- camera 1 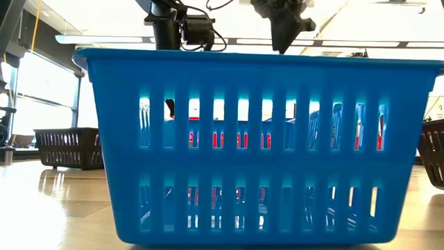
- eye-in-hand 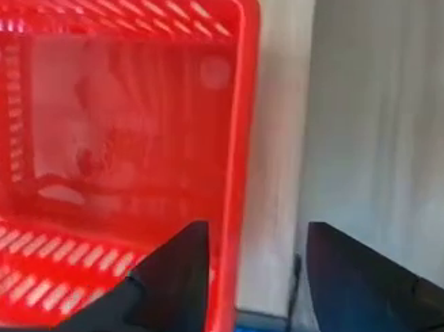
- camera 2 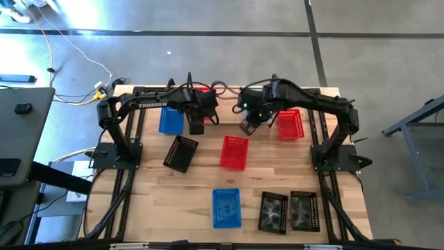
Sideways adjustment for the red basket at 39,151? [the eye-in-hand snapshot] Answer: 0.097 m to the left
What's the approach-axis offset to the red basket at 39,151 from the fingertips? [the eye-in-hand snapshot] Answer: 0.097 m
